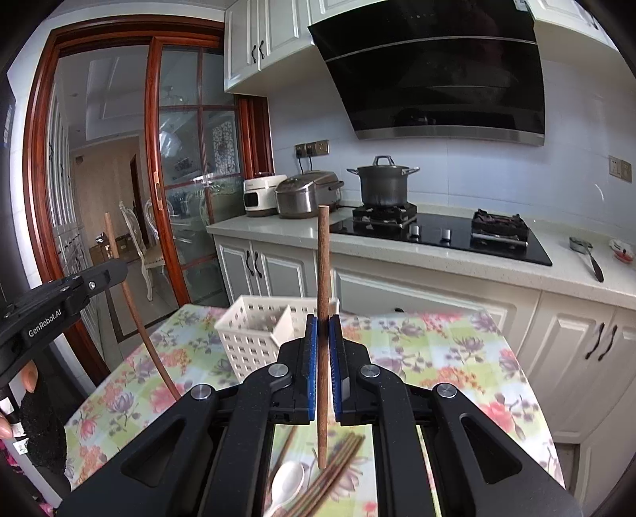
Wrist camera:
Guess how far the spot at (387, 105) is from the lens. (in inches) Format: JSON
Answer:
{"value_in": 34.5}
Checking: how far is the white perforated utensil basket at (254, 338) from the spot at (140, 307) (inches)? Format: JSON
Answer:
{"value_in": 102.4}
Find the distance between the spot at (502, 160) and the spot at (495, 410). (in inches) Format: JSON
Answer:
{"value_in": 40.1}
